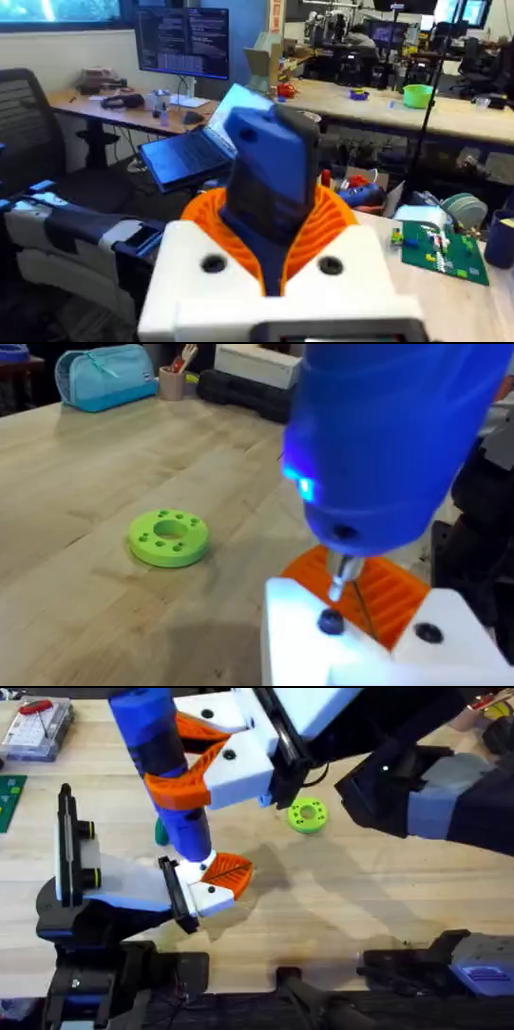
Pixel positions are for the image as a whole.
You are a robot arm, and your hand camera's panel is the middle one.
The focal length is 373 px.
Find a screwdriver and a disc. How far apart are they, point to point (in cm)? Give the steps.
Screwdriver: at (390, 436), depth: about 9.6 cm
Disc: at (168, 537), depth: about 43.3 cm
Offset in the image plane: about 13.3 cm
Depth offset = 43.3 - 9.6 = 33.7 cm
Distance = sqrt(offset in the image plane^2 + depth offset^2) = sqrt(13.3^2 + 33.7^2) = 36.2 cm
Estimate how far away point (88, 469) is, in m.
0.53
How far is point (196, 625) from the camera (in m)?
0.34
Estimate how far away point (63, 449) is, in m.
0.56
